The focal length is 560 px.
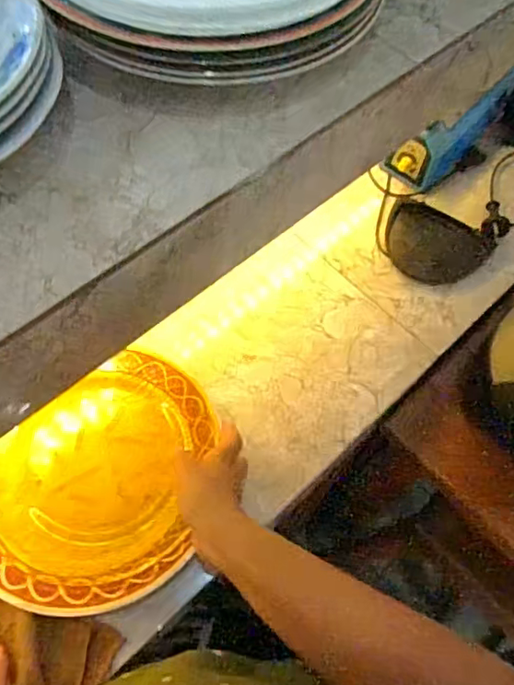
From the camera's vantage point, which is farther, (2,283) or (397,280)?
(397,280)

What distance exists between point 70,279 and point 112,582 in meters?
0.32

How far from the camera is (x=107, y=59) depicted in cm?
38.1

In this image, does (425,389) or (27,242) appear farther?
(425,389)

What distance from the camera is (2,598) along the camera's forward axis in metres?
0.50

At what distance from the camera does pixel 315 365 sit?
2.135 ft

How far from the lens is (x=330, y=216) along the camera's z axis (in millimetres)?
1030

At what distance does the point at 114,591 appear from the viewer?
0.51 meters

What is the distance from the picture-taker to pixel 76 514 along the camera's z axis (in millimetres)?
553

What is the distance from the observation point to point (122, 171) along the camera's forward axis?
375 mm

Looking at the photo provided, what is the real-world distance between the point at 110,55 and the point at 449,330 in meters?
0.49

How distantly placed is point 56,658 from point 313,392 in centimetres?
35.7

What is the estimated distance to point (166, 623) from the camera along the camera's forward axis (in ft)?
1.69

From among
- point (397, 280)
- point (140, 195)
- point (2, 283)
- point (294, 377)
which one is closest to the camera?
point (2, 283)

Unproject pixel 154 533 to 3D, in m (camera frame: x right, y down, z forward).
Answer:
(-0.099, 0.185, 0.539)

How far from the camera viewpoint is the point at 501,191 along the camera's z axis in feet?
2.55

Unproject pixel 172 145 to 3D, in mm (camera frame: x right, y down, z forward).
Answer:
(-59, -138, 388)

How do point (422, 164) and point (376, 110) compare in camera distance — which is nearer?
point (376, 110)

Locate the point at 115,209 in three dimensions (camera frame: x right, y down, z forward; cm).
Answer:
(-9.1, -8.6, 35.9)

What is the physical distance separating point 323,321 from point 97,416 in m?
0.28

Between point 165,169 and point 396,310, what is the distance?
0.41 metres

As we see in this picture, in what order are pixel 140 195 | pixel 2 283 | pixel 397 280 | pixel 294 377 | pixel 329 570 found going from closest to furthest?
pixel 2 283 → pixel 140 195 → pixel 329 570 → pixel 294 377 → pixel 397 280
